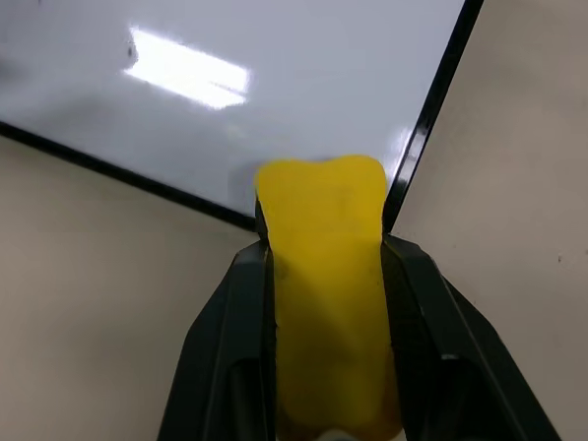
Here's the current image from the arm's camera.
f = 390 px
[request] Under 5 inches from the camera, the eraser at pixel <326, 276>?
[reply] Yes.
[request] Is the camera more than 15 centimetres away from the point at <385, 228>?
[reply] No.
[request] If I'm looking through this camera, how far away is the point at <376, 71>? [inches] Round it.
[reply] 4 inches.
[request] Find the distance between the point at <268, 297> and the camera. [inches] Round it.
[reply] 3 inches.
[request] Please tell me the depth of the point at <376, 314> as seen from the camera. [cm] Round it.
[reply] 8 centimetres.
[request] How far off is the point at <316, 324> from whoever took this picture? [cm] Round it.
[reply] 8 centimetres.
